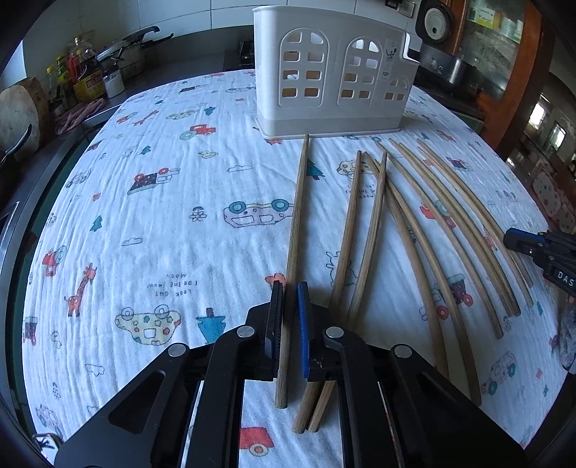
(1) Which would the camera see as farther away: the white cloth near (162, 216) or the spot at pixel (352, 120)?
Solution: the spot at pixel (352, 120)
(2) Report the depth value at the white plastic utensil holder near (331, 72). Report lengths in millimeters.
Solution: 170 mm
(3) What distance separates the spot at pixel (457, 252) from the camera (millimeters)?
Solution: 150 mm
(4) Range to the spot at pixel (269, 198) (millimeters)?
Solution: 173 mm
(5) Kindly provide the distance between the white cloth near (162, 216) and the white plastic utensil holder near (331, 72). Report lengths in millimeters.
Solution: 200 mm
(6) Which has more distance from the camera: the spot at pixel (377, 134) or the spot at pixel (267, 57)?
Solution: the spot at pixel (377, 134)
(7) Give me the depth of the spot at pixel (364, 57). Report lengths in millimeters.
Solution: 159 mm
